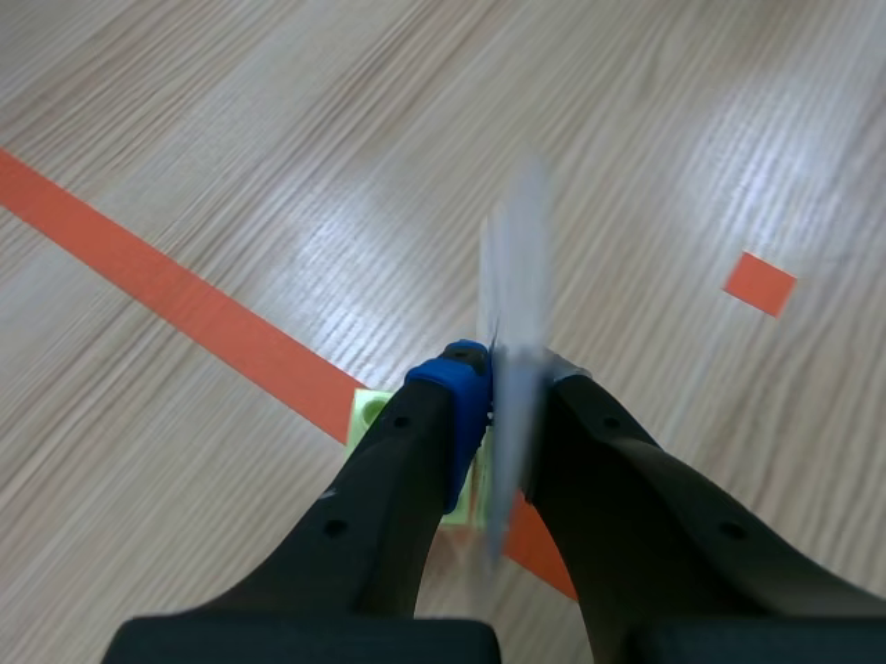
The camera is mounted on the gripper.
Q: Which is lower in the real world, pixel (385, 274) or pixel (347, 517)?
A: Pixel (385, 274) is lower.
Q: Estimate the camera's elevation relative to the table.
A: It's 177 millimetres up.
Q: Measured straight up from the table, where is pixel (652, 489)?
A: It's 97 millimetres up.
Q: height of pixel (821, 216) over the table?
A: Its height is 0 millimetres.
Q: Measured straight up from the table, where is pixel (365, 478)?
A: It's 97 millimetres up.
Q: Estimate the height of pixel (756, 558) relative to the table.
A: It's 107 millimetres up.
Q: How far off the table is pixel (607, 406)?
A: Its height is 77 millimetres.
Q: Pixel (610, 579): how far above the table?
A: Its height is 79 millimetres.
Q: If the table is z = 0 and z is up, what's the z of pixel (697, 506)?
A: It's 100 millimetres up.
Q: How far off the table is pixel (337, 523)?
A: Its height is 103 millimetres.
